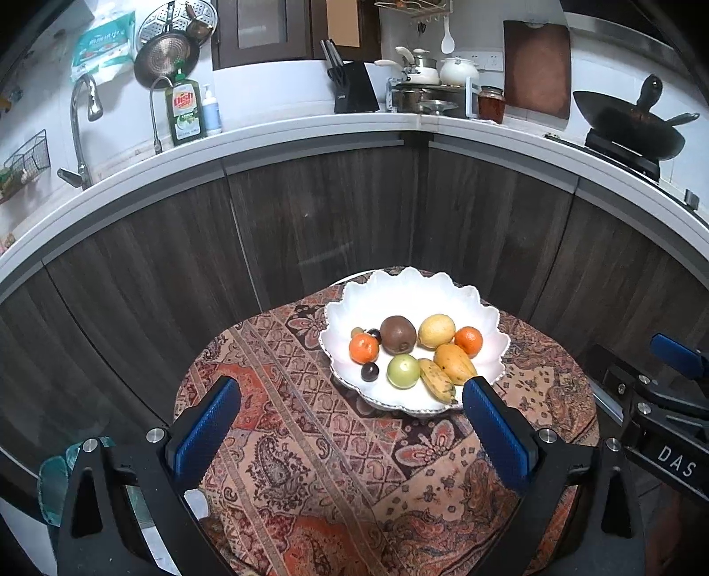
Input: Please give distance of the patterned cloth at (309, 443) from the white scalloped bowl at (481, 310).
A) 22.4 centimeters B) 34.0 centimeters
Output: B)
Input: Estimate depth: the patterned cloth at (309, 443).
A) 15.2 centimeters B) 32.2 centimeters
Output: B)
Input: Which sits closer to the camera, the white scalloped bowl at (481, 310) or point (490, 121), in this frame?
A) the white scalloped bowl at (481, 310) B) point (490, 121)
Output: A)
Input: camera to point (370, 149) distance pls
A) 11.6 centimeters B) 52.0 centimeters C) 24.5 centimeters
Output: B)
